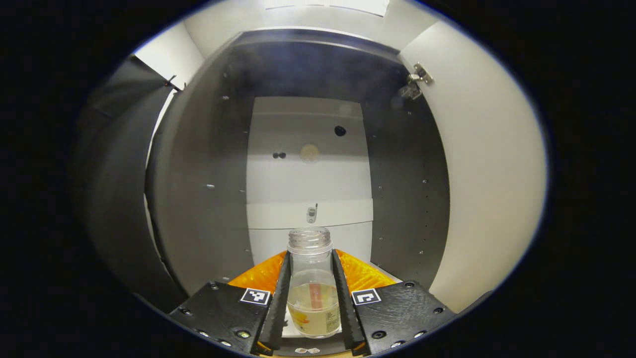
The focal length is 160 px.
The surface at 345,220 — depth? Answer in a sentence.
The depth is 396 mm.
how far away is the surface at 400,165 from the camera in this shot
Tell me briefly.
About 299 mm from the camera.
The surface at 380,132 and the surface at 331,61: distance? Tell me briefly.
230 mm
